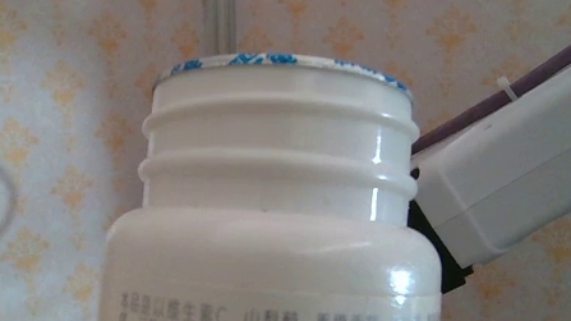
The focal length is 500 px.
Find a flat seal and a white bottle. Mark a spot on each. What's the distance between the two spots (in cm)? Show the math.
Flat seal: at (279, 62), depth: about 5.9 cm
White bottle: at (271, 285), depth: about 5.3 cm
Gap in the image plane: about 2.5 cm
Depth gap = 5.9 - 5.3 = 0.6 cm
Total distance = sqrt(gap in the image plane^2 + depth gap^2) = sqrt(2.5^2 + 0.6^2) = 2.6 cm
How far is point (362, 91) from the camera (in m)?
0.061
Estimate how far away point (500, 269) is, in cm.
62.8
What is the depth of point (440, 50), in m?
0.619
